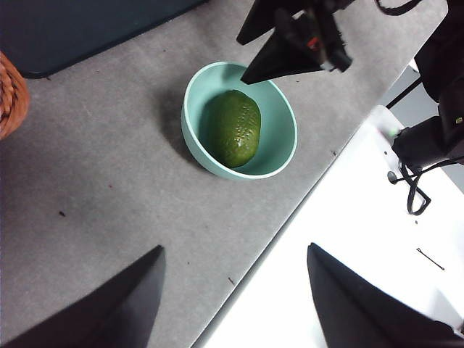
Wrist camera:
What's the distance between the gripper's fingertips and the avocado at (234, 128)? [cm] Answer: Approximately 20.5 centimeters.
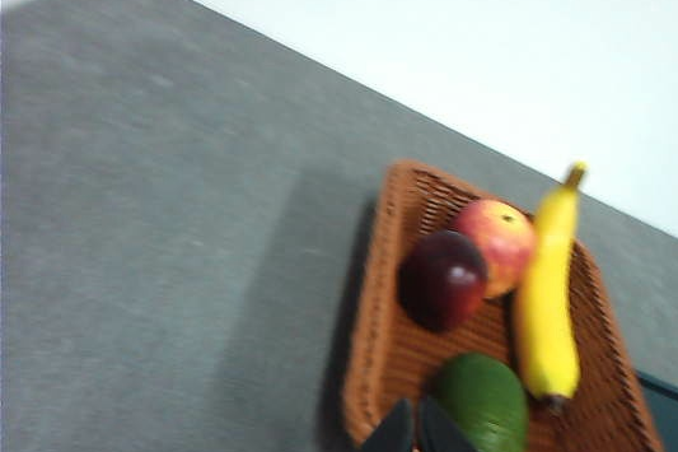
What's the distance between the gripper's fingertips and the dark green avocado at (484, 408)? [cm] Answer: Approximately 18.3 centimeters.
